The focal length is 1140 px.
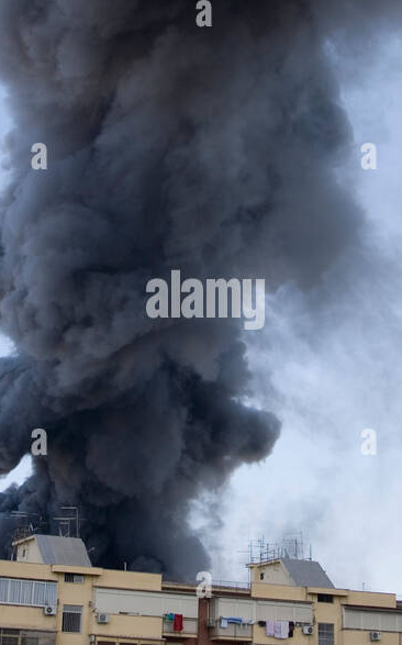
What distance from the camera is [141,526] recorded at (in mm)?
65479

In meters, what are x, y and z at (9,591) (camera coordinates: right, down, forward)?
(-8.28, 11.64, 48.93)

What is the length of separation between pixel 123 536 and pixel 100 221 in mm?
18020

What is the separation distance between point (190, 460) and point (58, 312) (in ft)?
44.1

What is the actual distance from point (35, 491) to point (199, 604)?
51.6 ft

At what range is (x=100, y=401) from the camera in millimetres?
63928

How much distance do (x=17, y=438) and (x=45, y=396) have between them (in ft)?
10.5

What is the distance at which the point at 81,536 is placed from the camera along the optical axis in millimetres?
63361

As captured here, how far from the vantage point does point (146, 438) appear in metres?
65.4

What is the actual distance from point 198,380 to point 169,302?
26.2ft

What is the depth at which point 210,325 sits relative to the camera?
224 ft

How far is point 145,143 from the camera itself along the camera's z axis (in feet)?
211

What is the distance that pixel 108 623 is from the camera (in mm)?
50373

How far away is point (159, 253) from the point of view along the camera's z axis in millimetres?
65759

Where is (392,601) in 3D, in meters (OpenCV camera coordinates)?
(10.07, 14.69, 59.48)

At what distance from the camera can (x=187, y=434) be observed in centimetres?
6960

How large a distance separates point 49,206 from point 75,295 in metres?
5.82

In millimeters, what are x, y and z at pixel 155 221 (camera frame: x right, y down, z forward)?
(-2642, -5823, 66121)
